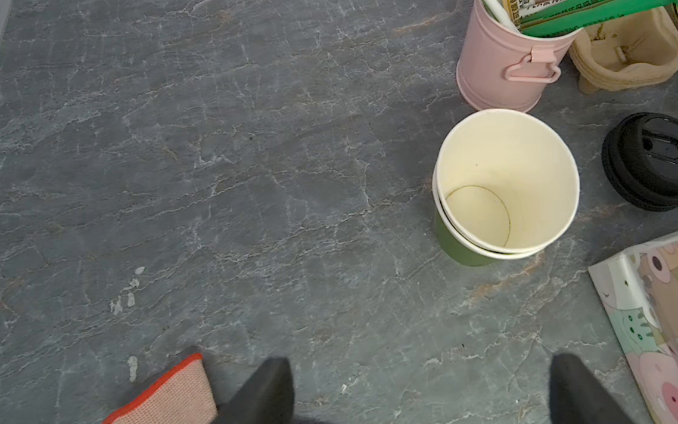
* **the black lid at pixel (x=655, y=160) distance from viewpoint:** 31.1 cm
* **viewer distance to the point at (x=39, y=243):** 39.3 cm
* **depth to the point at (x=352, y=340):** 34.0 cm
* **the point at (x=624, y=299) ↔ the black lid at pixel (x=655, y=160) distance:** 12.2 cm
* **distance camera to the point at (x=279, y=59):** 42.0 cm
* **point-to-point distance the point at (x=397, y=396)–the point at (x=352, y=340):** 5.2 cm
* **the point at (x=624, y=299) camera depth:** 28.8 cm
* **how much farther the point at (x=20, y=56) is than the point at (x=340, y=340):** 11.2 cm
